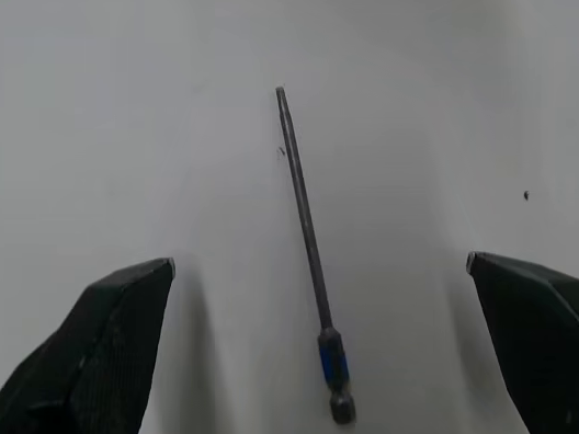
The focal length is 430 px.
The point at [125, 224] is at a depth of 4.8in.
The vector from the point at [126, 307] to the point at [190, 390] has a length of 2.0in.
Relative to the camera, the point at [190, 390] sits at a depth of 4.5in.
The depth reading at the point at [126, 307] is 2.9in.
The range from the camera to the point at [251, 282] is 4.7in.
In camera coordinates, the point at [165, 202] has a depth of 4.8in.
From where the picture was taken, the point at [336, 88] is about 5.2in away.
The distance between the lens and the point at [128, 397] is 2.8in.
